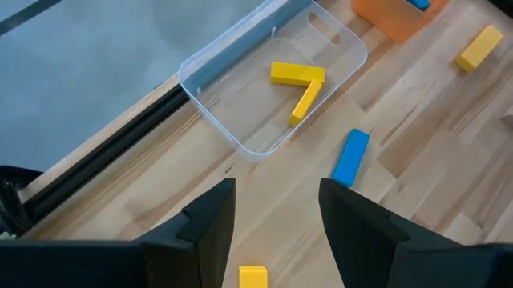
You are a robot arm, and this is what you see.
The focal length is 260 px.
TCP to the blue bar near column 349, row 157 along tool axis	22 cm
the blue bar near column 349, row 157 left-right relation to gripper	right
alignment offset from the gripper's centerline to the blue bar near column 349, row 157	11 cm right and 7 cm down
